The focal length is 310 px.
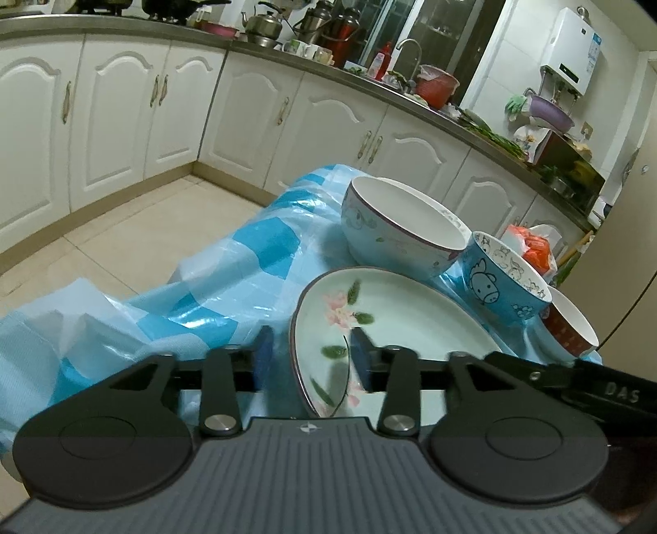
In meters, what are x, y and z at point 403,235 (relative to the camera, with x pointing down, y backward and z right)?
(-0.023, -0.211, 0.062)

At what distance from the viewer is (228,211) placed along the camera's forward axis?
1271 millimetres

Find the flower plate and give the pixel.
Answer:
(394, 325)

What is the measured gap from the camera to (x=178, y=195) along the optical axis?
1.225 m

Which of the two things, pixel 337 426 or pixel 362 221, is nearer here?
pixel 337 426

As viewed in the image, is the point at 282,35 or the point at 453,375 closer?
the point at 453,375

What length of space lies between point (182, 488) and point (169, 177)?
56.80 inches

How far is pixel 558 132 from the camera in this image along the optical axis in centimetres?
104.7

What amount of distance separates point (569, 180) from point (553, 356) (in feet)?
4.395

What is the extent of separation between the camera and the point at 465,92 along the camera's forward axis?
1.431 m

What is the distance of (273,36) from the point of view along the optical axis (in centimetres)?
122.8

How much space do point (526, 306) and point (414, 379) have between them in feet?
0.771

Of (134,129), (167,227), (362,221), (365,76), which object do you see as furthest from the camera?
(365,76)

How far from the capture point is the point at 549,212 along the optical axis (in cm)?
106.8

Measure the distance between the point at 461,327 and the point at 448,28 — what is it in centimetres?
195.5

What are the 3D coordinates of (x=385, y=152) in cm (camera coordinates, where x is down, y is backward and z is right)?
(-46.9, -116.7, 28.4)

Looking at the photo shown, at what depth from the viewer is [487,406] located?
0.198ft

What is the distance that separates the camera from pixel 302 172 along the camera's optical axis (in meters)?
1.302
